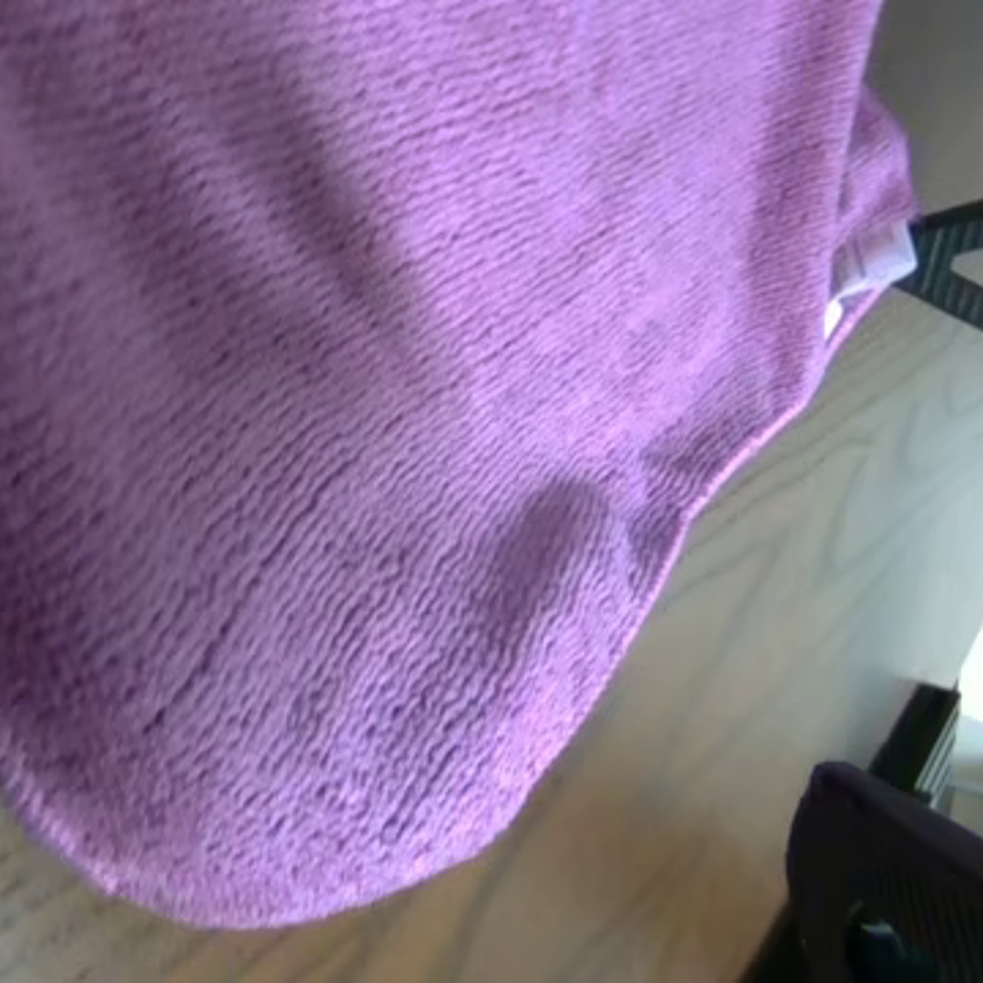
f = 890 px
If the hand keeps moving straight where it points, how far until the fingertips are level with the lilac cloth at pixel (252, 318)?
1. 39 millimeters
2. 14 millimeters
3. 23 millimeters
1.
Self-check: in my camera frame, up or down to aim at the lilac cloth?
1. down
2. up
2.
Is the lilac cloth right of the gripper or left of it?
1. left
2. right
1.
